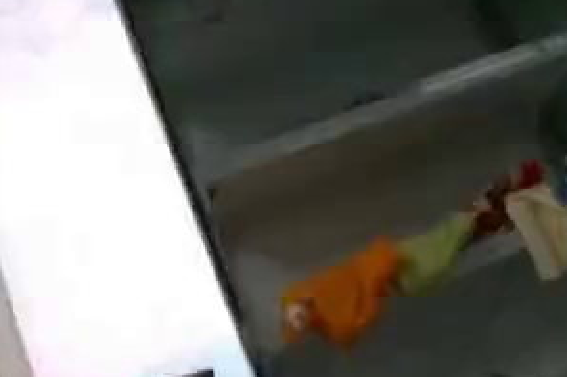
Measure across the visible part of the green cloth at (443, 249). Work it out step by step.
Physical size ≈ 14.0 cm
Endpoints: (400, 272), (470, 236)
Size in the image = √((470 − 400)² + (272 − 236)²) = 79 px
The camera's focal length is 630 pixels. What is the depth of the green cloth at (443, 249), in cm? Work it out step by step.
Distance from the camera = focal length × physical size ÷ size in the image = 630 × 14.0 ÷ 79 = 111.6 cm
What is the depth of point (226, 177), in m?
1.205
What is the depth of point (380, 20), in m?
1.639
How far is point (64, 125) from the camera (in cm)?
111.6
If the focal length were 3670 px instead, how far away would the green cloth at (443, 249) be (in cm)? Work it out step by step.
Distance from the camera = focal length × physical size ÷ size in the image = 3670 × 14.0 ÷ 79 = 650.4 cm
